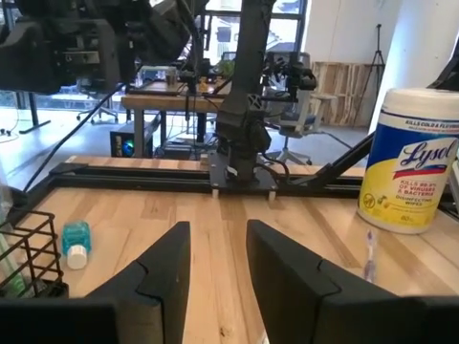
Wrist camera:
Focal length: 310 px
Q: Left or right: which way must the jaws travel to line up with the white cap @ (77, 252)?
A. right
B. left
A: B
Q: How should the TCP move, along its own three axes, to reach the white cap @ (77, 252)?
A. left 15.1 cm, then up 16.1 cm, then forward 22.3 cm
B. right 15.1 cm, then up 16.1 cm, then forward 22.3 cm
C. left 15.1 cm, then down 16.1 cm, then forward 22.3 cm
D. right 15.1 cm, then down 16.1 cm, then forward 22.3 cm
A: C
